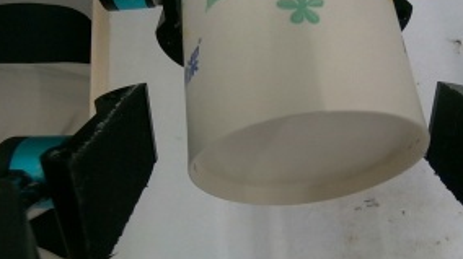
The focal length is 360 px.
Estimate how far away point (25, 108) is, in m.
0.357
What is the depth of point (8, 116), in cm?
35.2
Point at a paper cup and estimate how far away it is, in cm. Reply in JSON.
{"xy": [268, 0], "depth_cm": 6.3}
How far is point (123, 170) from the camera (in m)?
0.083
